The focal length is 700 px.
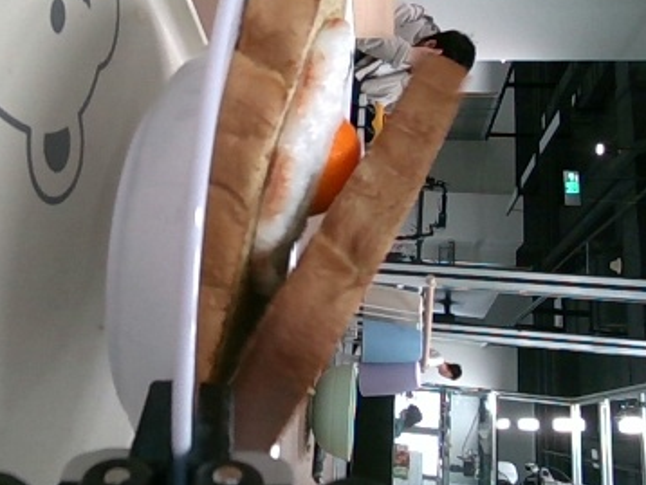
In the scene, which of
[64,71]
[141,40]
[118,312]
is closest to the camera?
[118,312]

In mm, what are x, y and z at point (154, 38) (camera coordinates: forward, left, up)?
(274, 69, 83)

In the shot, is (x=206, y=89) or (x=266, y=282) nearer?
(x=206, y=89)

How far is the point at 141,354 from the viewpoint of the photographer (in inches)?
6.44

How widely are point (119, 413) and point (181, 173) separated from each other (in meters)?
0.14

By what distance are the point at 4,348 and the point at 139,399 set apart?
41 mm

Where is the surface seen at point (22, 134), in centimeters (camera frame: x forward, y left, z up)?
(17.8, 8.1, 2.9)

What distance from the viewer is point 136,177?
16.4 centimetres

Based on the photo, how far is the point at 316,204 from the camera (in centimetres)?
19.3

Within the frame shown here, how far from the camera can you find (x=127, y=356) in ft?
0.55

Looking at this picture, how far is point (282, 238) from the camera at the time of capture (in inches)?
7.14

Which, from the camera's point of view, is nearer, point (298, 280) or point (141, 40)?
point (298, 280)

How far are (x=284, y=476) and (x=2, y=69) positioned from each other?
118 millimetres

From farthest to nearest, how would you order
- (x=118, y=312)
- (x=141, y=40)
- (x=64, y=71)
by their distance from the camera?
(x=141, y=40) > (x=64, y=71) > (x=118, y=312)

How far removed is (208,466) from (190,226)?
0.04 m

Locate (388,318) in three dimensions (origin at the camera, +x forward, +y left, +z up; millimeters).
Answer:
(1317, -115, -135)

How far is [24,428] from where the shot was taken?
0.19 m

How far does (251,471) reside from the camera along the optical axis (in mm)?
123

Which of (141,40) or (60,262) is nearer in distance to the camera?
(60,262)

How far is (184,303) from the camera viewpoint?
0.14 meters

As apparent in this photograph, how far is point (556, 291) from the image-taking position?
160.5cm

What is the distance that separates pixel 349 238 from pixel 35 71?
0.320ft

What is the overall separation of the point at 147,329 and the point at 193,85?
0.200 feet
